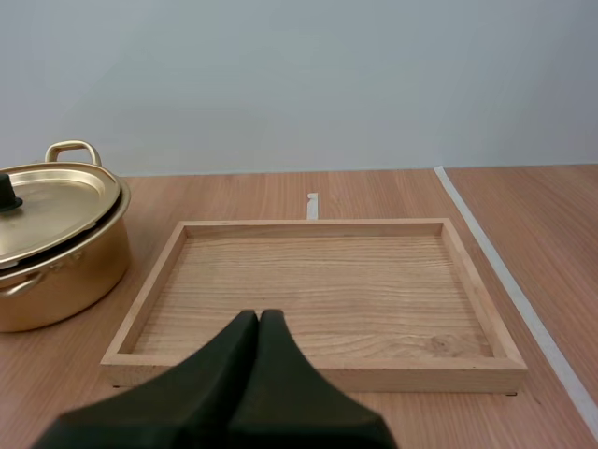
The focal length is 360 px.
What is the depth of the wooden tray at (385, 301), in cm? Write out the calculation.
Real span ≈ 25.7 cm
Edge pixels: (134, 301), (493, 306)
Span in pixels = √((493 - 134)² + (306 - 301)²) = 359 px
Distance from the camera = focal length × real span / span in pixels = 360 × 25.7 / 359 = 25.8 cm
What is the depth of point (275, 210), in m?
0.407
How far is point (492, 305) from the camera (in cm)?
24.8
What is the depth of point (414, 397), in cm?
22.3
